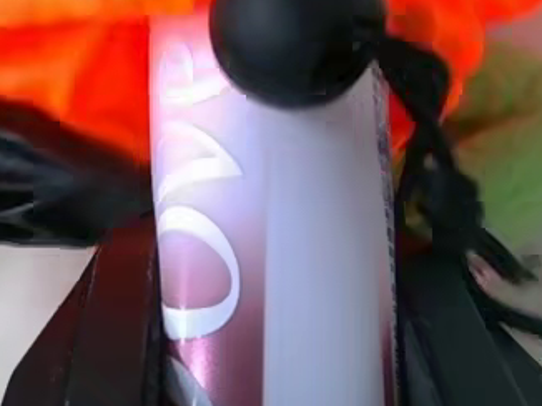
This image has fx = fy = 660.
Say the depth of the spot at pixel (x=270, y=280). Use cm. Around 6.4 cm
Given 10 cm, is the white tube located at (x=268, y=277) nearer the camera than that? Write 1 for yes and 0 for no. 1
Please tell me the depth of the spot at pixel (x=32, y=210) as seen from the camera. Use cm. Around 9.0 cm
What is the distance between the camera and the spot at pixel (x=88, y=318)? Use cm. Around 6.4 cm
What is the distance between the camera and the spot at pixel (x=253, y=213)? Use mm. Around 66 mm
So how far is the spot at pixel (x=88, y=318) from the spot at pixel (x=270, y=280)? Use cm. Around 1.8 cm
